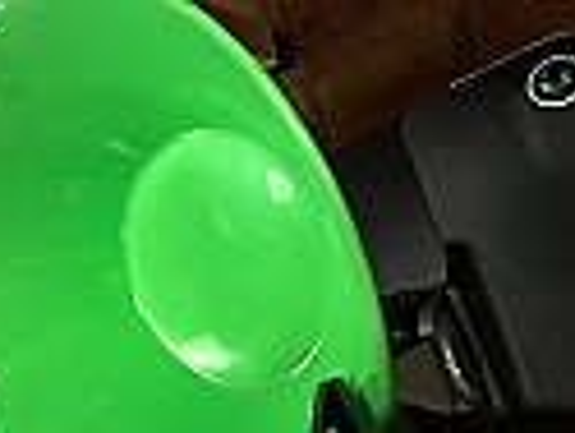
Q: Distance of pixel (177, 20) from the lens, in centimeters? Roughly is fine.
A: Estimated at 12 cm.
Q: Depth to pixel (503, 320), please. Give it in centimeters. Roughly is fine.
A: Its depth is about 48 cm.
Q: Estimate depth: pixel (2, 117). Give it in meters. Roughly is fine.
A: Close to 0.16 m.
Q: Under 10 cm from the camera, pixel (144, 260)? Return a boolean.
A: False
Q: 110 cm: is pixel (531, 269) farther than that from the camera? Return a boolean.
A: False
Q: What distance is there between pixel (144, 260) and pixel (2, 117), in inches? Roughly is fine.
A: About 3 in.
